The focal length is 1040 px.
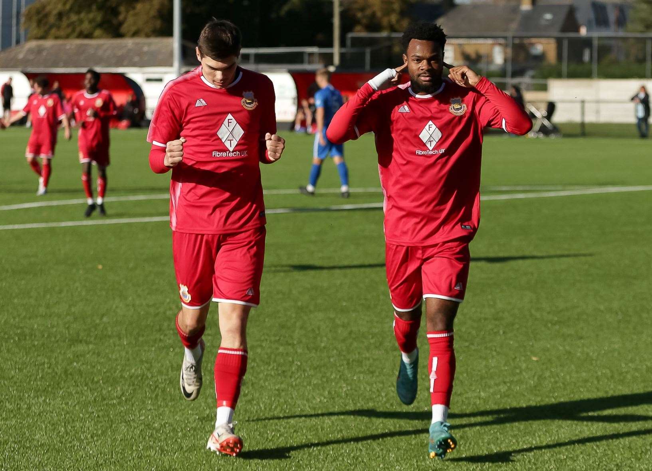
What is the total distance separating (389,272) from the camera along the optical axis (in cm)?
596

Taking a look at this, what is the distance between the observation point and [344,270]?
458 inches

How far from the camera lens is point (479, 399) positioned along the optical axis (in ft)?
21.3

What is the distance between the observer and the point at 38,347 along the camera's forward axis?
782 cm

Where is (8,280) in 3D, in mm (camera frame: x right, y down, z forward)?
(-3293, 470, 10773)

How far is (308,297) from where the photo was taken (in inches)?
394

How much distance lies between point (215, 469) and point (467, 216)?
1952 mm

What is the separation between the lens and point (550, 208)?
711 inches

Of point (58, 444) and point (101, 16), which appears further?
point (101, 16)

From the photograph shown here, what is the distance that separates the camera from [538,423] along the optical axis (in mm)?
6012

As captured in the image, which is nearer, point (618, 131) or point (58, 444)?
point (58, 444)

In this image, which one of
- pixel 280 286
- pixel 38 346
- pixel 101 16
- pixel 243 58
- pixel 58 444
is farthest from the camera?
pixel 101 16

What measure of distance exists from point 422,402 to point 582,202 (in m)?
13.1

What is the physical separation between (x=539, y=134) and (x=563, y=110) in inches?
733

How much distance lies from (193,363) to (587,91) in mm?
62866

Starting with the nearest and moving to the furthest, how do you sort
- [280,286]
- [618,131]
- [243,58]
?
1. [280,286]
2. [618,131]
3. [243,58]

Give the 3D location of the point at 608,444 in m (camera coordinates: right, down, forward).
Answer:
(1.54, 1.13, 5.64)

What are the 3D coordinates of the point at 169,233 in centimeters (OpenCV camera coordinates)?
(-221, -3, 1459)

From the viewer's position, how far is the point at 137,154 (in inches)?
1262

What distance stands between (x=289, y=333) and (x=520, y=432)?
2941mm

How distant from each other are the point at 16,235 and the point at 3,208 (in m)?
3.57

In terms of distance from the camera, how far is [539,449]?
553cm

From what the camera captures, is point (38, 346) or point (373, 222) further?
point (373, 222)
